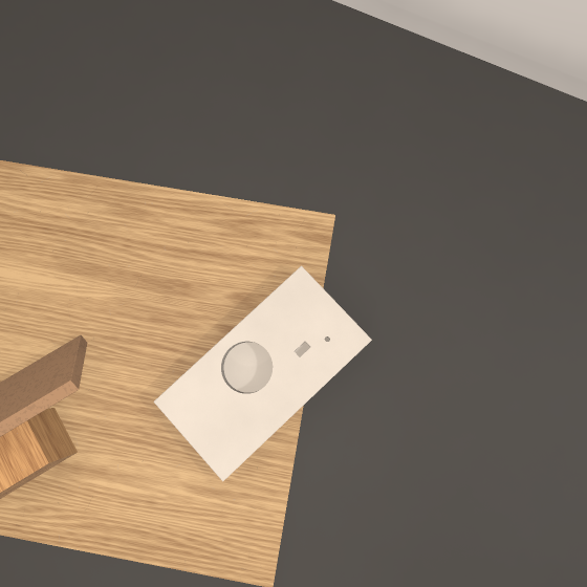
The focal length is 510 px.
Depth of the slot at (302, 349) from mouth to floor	7mm
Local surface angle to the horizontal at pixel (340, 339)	0 deg
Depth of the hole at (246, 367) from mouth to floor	15mm
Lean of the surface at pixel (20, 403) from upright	35 deg
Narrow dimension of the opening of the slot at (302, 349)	7mm
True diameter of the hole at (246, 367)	43mm
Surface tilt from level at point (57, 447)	90 deg
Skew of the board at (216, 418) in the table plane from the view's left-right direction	43 deg
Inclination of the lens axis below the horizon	82 deg
